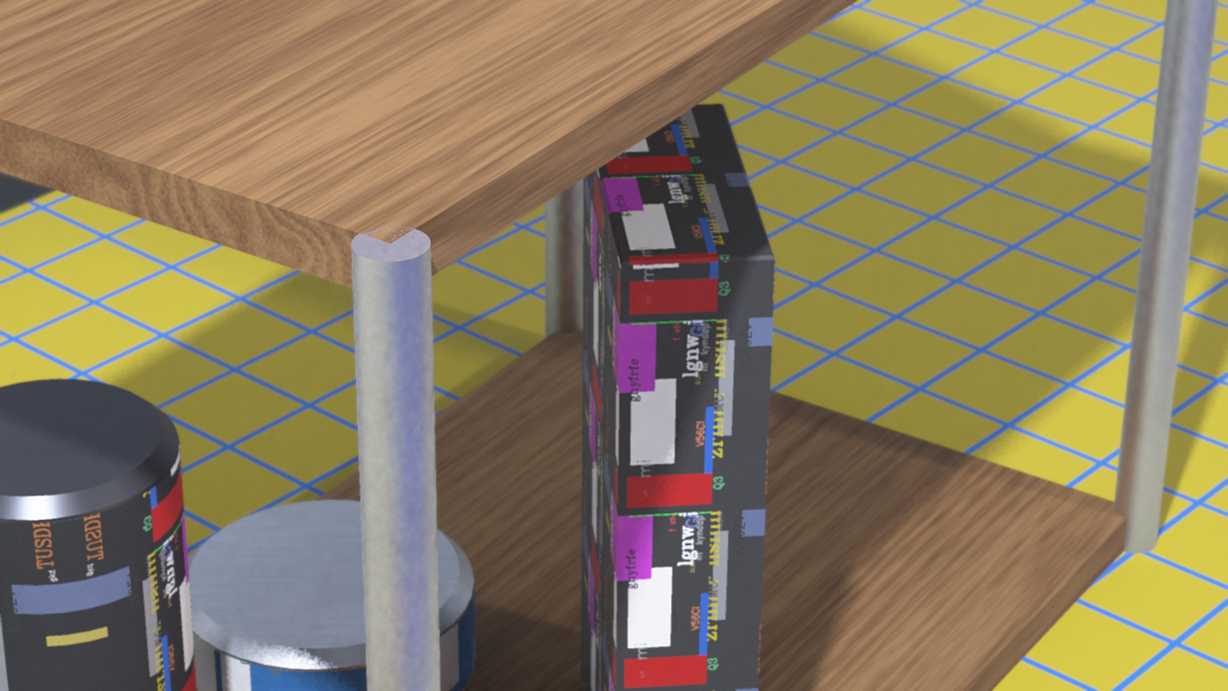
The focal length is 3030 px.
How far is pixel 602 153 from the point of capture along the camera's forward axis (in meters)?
0.614

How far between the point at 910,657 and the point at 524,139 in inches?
13.25

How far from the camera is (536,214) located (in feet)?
3.833

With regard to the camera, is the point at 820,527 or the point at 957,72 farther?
the point at 957,72

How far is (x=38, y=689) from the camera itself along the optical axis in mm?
754

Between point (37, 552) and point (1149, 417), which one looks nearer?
point (37, 552)

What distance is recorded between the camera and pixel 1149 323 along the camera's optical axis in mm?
922

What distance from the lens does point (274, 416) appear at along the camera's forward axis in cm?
103.2

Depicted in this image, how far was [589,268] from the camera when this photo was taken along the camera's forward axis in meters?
0.797

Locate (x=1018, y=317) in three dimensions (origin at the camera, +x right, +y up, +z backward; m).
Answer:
(0.147, 0.010, -1.098)

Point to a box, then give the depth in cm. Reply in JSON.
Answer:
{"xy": [674, 413], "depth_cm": 73.6}

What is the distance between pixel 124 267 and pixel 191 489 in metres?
0.163

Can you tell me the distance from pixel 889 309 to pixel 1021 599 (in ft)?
0.684

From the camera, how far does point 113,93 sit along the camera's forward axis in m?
0.615

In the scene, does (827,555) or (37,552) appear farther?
(827,555)

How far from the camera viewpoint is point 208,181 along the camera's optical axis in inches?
22.81

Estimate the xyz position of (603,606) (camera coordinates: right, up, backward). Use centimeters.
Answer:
(-0.3, -6.9, -79.9)

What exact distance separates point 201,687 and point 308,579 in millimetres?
42
